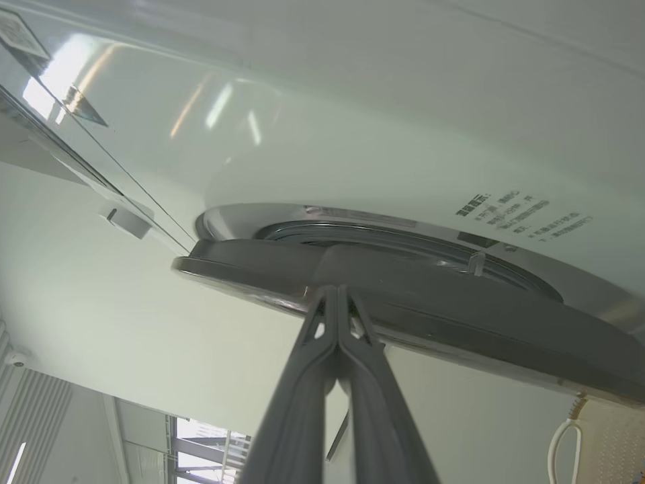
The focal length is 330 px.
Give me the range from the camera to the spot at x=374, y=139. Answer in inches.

5.1

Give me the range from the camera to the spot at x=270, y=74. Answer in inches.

4.7

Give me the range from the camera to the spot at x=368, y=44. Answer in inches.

3.9

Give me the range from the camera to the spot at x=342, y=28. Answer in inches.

3.8

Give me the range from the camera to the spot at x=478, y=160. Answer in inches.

4.8

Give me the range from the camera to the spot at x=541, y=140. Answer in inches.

4.2

